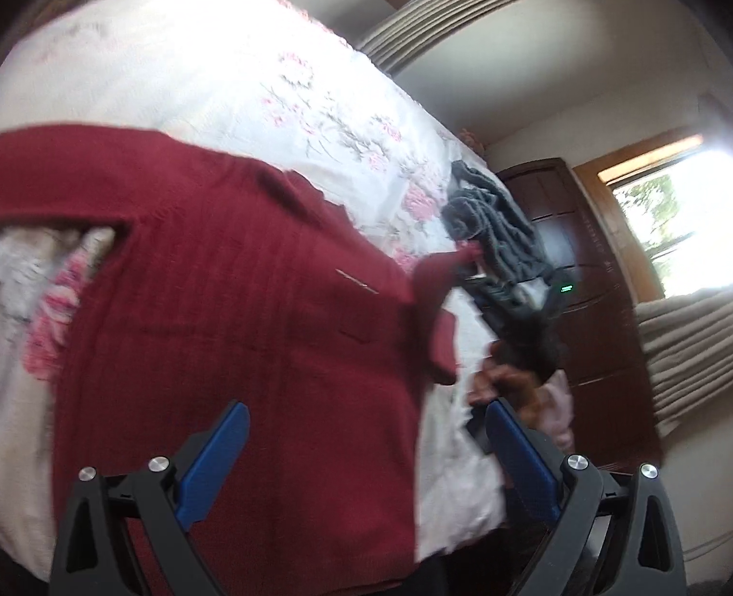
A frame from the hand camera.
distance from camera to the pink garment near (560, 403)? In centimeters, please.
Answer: 73cm.
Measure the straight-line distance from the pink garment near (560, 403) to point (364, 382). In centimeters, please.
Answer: 72cm.
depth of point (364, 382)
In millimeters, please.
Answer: 386mm.
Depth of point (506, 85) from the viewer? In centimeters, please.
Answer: 143cm.
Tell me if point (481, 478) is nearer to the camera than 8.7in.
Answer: No.
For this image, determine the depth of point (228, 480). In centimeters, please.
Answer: 21cm.
